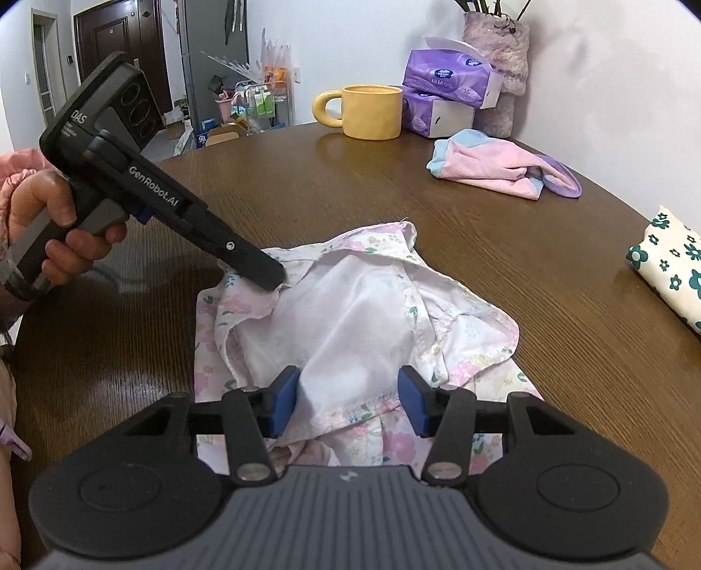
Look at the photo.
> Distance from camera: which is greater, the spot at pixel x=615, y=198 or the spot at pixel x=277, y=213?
the spot at pixel x=615, y=198
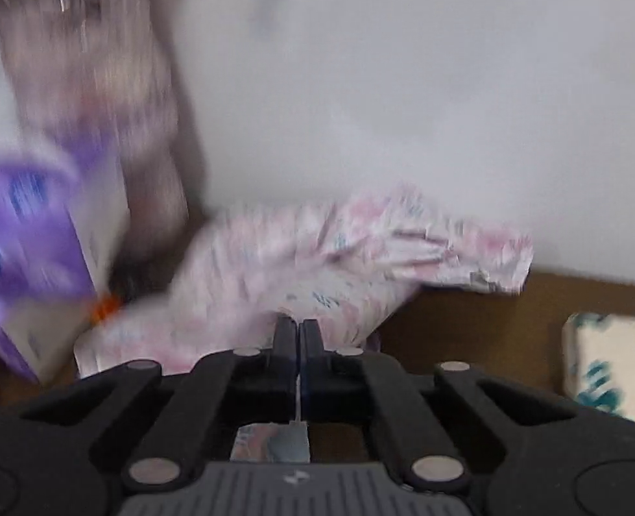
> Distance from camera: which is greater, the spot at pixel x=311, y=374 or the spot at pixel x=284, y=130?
the spot at pixel x=284, y=130
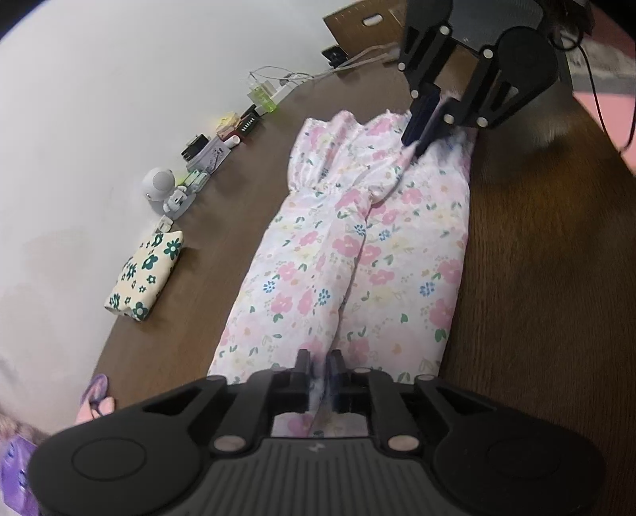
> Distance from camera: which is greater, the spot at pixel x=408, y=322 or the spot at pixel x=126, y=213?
the spot at pixel x=126, y=213
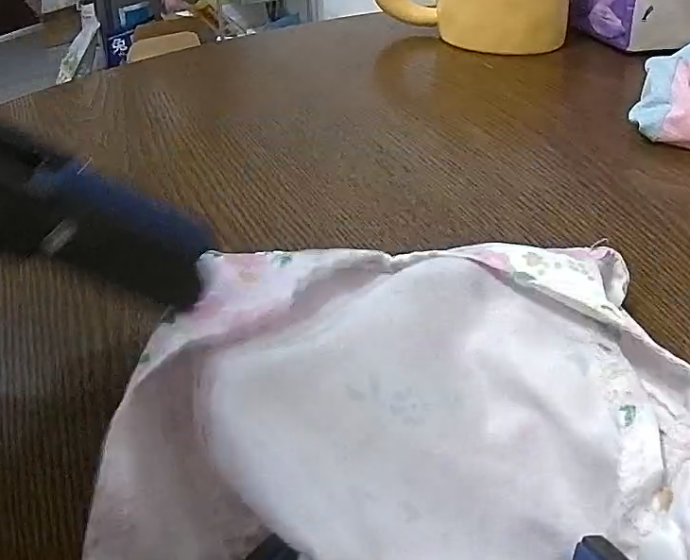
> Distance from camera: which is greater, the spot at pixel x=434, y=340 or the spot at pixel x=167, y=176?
the spot at pixel x=167, y=176
